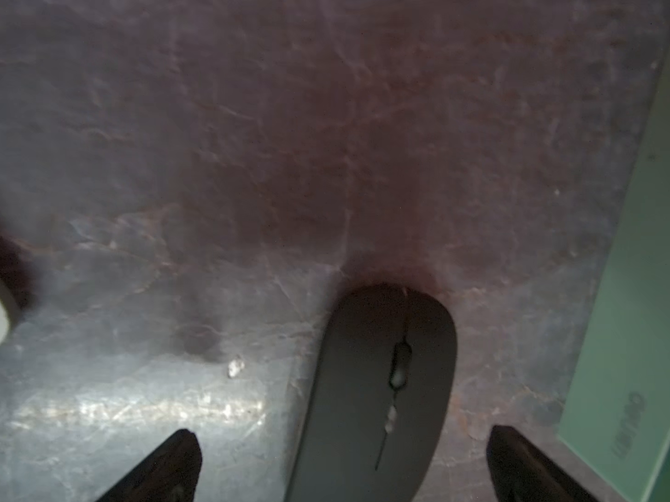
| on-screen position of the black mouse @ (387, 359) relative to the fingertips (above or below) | above |
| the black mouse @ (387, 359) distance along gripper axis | 3cm |
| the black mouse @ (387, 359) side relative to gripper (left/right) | right |
